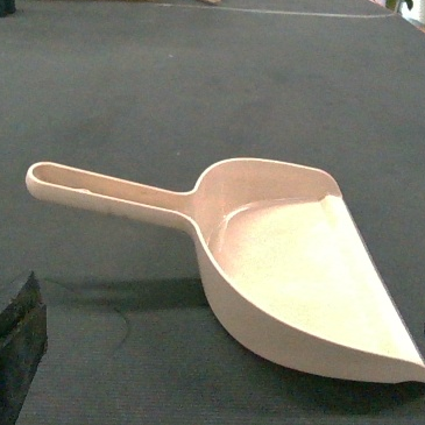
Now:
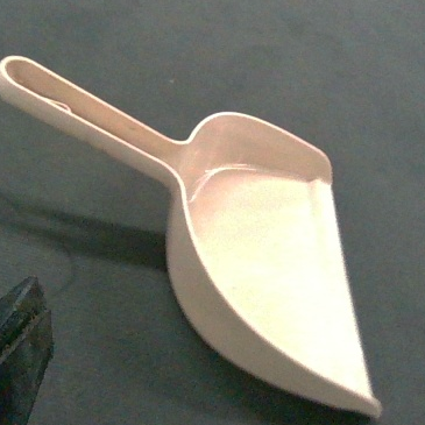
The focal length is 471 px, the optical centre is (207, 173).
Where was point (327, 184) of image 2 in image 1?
[338, 197]
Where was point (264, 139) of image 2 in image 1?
[267, 174]
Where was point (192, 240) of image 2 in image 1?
[218, 270]
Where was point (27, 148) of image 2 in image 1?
[68, 240]
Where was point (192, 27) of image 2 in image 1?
[187, 105]
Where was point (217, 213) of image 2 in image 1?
[242, 248]
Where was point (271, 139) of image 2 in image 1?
[274, 172]
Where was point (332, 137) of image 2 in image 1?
[336, 158]
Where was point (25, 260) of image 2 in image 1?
[85, 327]
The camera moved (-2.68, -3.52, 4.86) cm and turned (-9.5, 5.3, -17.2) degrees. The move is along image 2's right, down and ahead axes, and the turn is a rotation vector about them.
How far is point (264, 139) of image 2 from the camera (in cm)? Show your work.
Match in image 1: (267, 174)
Lens distortion: small
Corrected for the turn = (267, 174) rotated by (9.5, -5.3, 17.2) degrees = (233, 108)
Disparity in x = 233 − 264 = -31 px
Pixels from centre = 233 − 207 = 26 px
Depth = (focal length × move right − pixels from centre × move ahead) ÷ disparity = (471 × (-2.68) − 26 × 4.86) ÷ (-31) = (-1262.28 − 126.36) ÷ (-31) = -1388.64 ÷ (-31) = 44.8 cm
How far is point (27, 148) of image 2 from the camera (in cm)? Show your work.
Match in image 1: (68, 240)
Lens distortion: small
Corrected for the turn = (68, 240) rotated by (9.5, -5.3, 17.2) degrees = (18, 111)
Disparity in y = 111 − 148 = -37 px
Pixels from centre = 111 − 173 = -62 px
Depth = (focal length × move down − pixels from centre × move ahead) ÷ disparity = (471 × (-3.52) − (-62) × 4.86) ÷ (-37) = (-1657.92 − (-301.32)) ÷ (-37) = -1356.6 ÷ (-37) = 36.7 cm
